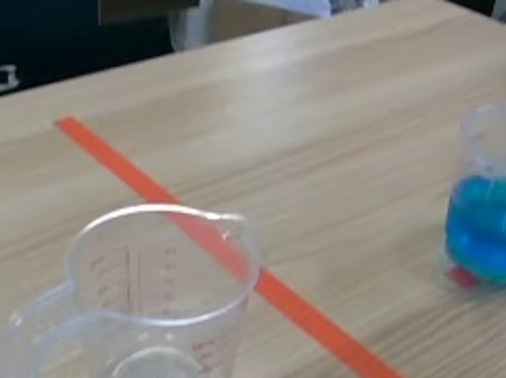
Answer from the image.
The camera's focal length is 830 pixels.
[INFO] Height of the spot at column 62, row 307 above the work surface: 7.2 cm
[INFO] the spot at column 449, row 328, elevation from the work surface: 0.0 cm
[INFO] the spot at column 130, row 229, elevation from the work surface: 7.8 cm
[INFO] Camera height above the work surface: 32.5 cm
